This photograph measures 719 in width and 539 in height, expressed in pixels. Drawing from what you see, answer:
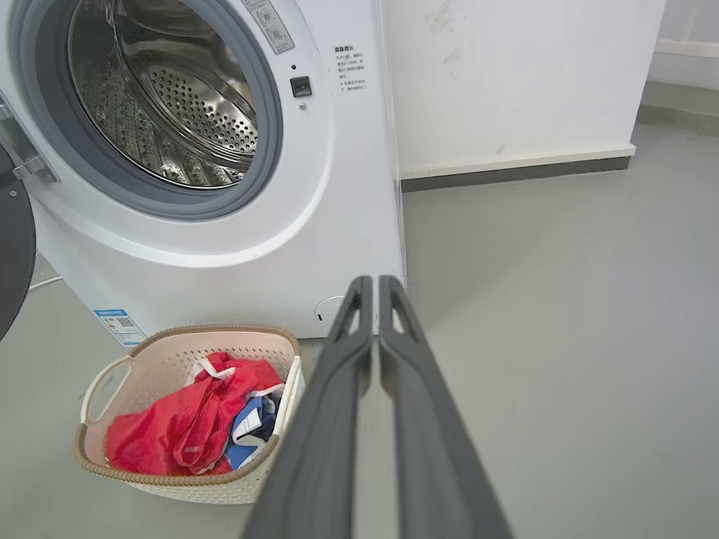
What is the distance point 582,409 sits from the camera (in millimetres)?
571

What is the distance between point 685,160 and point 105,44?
4.902 ft

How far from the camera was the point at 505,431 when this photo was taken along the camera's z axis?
0.566m

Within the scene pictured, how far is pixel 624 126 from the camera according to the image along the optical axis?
977 millimetres

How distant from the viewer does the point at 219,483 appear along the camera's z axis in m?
0.429

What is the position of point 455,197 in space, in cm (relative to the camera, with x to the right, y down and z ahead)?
(28.4, -21.6, 109.2)

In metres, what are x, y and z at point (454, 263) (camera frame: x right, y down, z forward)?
(0.224, -0.014, 0.878)

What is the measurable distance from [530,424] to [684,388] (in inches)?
10.13

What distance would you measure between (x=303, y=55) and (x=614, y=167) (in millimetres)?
1035

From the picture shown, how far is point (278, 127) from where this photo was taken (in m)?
0.476

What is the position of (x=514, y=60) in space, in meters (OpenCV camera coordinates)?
(0.383, -0.518, 0.891)

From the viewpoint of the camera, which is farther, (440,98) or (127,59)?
(440,98)

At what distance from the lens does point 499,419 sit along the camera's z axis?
1.910 feet

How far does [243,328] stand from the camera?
61.2cm

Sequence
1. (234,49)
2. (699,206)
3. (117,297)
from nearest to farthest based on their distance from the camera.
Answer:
(234,49)
(117,297)
(699,206)

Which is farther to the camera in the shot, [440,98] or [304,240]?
[440,98]

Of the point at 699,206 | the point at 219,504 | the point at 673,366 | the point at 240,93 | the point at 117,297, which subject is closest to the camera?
the point at 219,504

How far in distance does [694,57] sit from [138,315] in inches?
74.45

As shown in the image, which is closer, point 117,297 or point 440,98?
point 117,297

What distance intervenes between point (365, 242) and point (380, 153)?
143 mm

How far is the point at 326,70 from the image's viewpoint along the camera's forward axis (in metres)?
0.408

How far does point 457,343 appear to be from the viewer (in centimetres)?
70.5

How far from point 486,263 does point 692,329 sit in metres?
0.396
